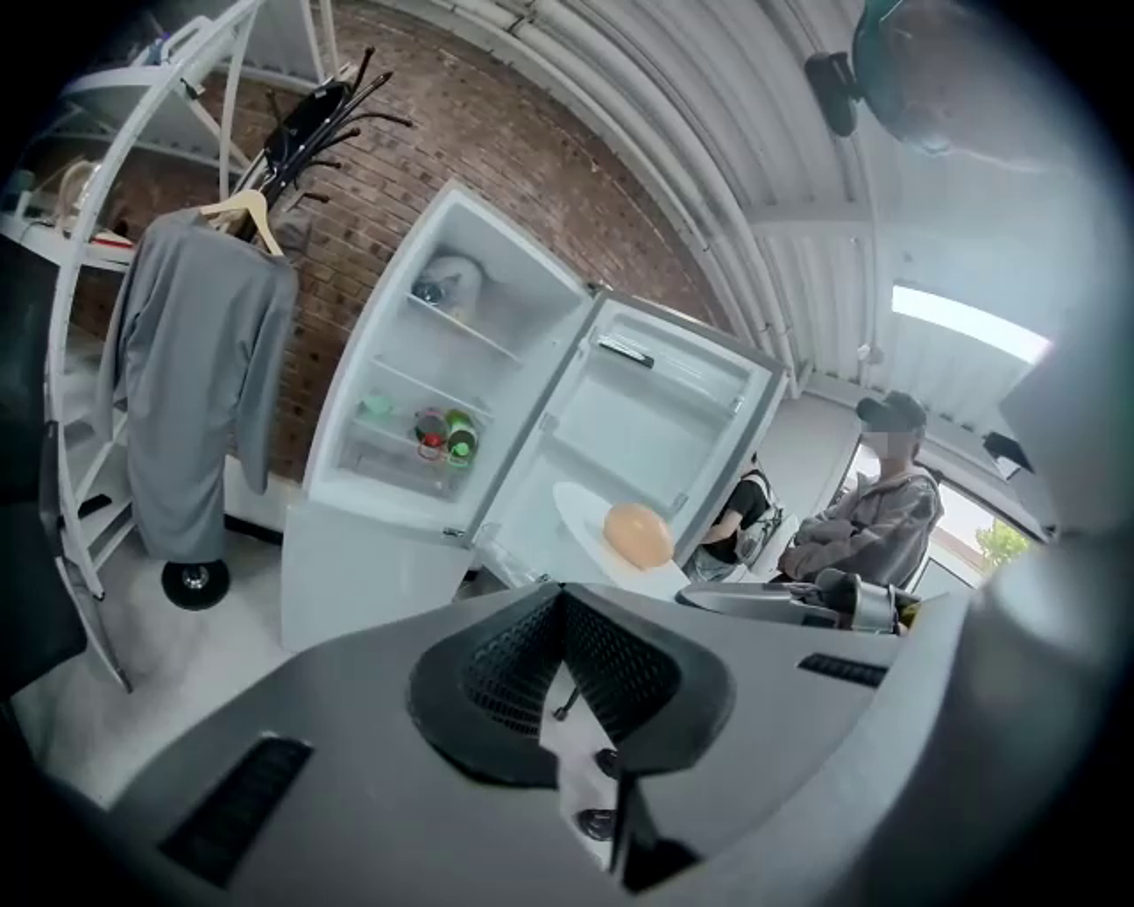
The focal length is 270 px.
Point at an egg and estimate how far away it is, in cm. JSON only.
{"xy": [636, 534], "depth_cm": 18.4}
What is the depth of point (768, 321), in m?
1.597
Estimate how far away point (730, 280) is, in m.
1.445
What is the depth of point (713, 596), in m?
0.155
